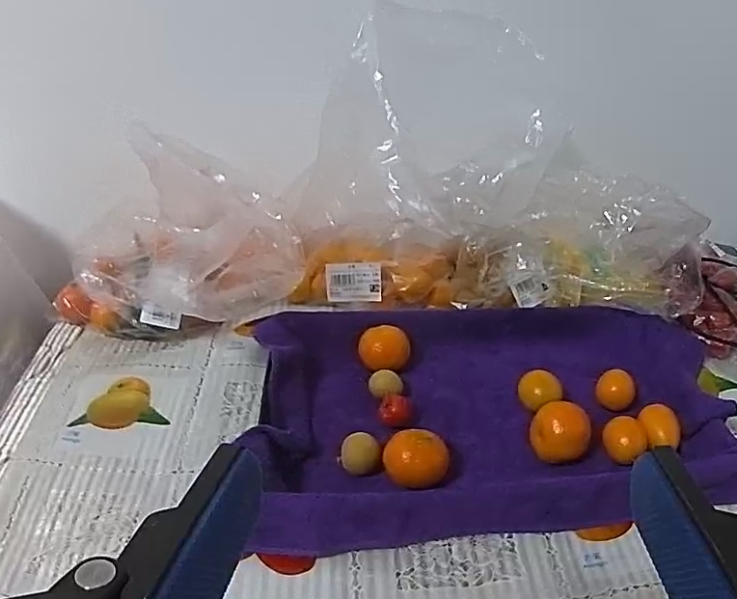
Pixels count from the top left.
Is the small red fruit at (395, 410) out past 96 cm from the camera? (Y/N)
N
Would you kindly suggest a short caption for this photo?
Assorted fruit on a purple cloth
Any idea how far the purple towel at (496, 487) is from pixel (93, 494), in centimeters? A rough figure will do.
27 cm
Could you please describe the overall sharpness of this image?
The image is somewhat soft, with fine details such as the label text blurred.
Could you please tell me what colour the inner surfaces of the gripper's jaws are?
Dark blue
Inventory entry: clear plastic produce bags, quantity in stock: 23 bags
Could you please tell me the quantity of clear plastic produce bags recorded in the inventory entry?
The inventory entry records 23 bags.
